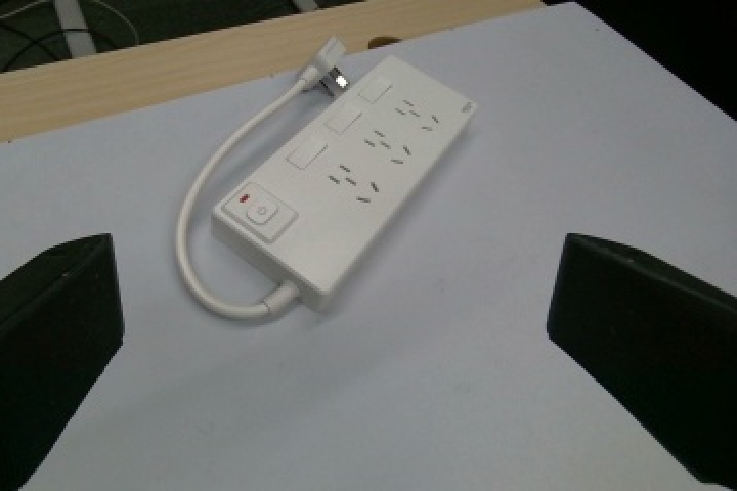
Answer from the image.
<question>Would the white power strip go between two walls 5 cm apart?</question>
<answer>no</answer>
<question>What's the depth of the white power strip in this frame?</question>
<answer>26.4 cm</answer>
